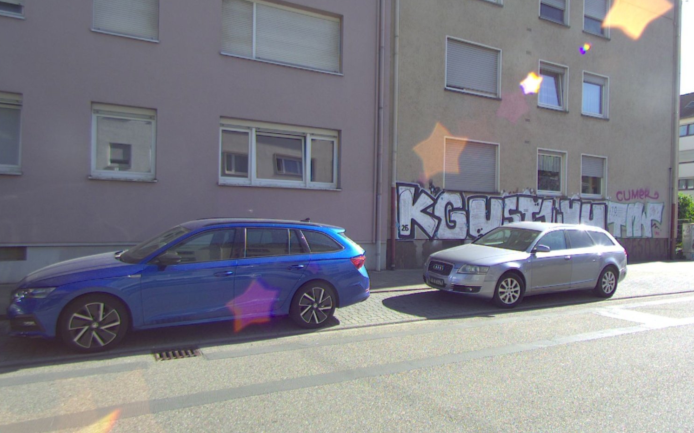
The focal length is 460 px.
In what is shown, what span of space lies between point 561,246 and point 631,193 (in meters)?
10.3

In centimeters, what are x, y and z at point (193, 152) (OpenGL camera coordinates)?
(-326, 132, -996)

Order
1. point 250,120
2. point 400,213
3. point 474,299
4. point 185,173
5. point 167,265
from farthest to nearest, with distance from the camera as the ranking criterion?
point 400,213
point 250,120
point 185,173
point 474,299
point 167,265

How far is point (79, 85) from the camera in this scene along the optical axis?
9.08 metres

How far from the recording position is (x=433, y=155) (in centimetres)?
1270

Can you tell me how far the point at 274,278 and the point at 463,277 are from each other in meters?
3.44

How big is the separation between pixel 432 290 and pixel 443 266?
997mm

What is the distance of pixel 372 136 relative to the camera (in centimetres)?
1176

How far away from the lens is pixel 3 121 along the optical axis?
8914mm

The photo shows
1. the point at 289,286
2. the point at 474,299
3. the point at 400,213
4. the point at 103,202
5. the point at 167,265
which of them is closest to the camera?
the point at 167,265

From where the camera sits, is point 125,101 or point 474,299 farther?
point 125,101

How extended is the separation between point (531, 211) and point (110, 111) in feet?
39.1

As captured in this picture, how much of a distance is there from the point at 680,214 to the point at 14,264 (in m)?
24.0

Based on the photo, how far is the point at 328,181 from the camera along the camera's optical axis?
454 inches

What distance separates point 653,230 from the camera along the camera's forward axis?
680 inches

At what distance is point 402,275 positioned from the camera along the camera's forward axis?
10.8m

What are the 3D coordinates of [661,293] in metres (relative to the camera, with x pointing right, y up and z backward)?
(6.74, -1.58, -9.49)

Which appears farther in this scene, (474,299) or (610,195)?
(610,195)

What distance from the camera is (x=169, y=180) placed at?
975cm

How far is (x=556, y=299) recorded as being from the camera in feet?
28.3

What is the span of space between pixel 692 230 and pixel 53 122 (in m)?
21.6

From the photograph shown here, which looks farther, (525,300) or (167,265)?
(525,300)

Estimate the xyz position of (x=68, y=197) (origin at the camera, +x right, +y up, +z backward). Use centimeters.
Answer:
(-531, 35, -903)
